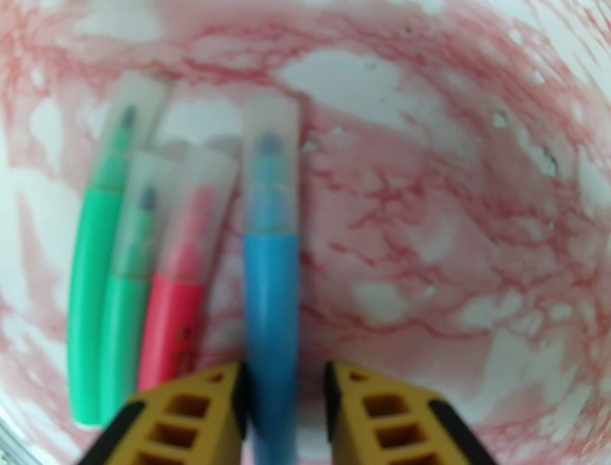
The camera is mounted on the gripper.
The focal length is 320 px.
Q1. With depth held fixed, what translation aligns the gripper with the blue pen at <270, 307>? (in centimetres) Leave out the unit. Positive means right and down.
A1. (-0.7, -2.8)

Q2. What translation, sideways and vertical only, points the jaws at the red pen at <172, 313>? (in centimetres) Leave out the unit. Count right and down as positive.
A2. (-3.5, -2.4)

Q3. the depth at the blue pen at <270, 307>? (in centimetres) Leave out the unit.
A3. 8.1

Q4. How far is the red pen at <172, 313> from me, looking through this camera? (in centimetres) Leave out the unit.
A4. 8.3

